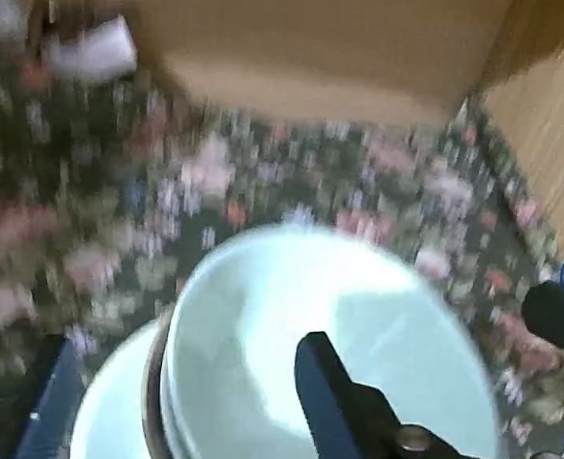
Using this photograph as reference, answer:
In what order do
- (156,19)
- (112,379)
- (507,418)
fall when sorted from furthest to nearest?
(156,19) → (507,418) → (112,379)

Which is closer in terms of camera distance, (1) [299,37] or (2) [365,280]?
(2) [365,280]

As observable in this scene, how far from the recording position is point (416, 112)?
0.580 meters

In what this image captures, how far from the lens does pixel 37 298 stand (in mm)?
263

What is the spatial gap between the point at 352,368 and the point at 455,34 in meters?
0.439

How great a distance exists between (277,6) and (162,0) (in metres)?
0.110

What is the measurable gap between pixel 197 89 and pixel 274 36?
9.5 centimetres

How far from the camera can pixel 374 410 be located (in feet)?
0.294

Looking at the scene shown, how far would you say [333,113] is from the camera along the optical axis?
543 mm

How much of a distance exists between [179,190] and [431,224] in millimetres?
233

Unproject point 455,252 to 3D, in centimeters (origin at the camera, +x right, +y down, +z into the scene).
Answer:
(15.9, 2.1, 42.5)

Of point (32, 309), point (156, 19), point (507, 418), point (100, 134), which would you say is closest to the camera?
point (32, 309)

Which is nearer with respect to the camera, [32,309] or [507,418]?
[32,309]

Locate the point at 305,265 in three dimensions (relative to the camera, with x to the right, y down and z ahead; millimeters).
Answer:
(11, 16, 218)

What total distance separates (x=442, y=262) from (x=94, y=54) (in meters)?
0.332

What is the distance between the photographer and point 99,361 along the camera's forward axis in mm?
247

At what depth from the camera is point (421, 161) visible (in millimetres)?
548

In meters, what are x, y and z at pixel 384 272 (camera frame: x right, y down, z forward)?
(0.049, 0.020, 0.228)

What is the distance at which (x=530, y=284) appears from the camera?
424 mm

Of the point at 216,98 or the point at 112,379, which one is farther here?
the point at 216,98

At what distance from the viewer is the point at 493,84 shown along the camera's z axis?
1.788 ft

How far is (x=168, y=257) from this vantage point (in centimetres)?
32.0
